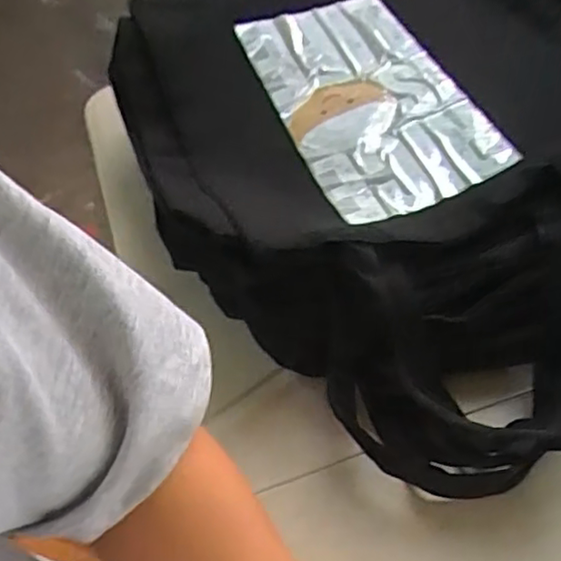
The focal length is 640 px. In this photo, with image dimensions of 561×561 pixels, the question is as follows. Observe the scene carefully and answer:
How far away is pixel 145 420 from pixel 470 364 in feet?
1.096

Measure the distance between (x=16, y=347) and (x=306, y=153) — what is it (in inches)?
18.52

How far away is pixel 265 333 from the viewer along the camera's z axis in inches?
23.92

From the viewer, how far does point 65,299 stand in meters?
0.277

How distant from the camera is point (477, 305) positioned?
519mm

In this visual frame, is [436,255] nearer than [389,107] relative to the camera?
Yes

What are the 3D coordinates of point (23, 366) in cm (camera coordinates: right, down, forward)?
(-9.2, 3.3, 24.6)

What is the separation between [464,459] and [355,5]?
1.953 ft

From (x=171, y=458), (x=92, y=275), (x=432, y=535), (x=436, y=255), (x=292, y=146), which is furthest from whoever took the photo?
(x=292, y=146)

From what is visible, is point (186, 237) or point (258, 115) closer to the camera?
point (186, 237)

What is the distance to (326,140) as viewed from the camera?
27.21 inches

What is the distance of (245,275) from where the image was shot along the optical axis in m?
0.565

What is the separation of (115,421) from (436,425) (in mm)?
264

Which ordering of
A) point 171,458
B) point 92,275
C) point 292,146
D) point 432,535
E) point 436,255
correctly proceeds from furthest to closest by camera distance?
point 292,146, point 436,255, point 432,535, point 171,458, point 92,275

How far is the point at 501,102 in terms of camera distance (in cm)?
79.1

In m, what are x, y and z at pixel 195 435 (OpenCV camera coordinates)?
(-0.043, 0.080, 0.330)

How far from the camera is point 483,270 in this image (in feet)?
1.765

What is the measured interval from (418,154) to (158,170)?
265mm

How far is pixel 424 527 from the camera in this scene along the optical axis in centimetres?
48.8

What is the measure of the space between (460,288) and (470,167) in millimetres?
143

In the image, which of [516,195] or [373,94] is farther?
[373,94]

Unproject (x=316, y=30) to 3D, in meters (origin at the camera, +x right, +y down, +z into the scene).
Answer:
(0.051, -0.309, 0.864)

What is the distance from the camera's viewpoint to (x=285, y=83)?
0.756m
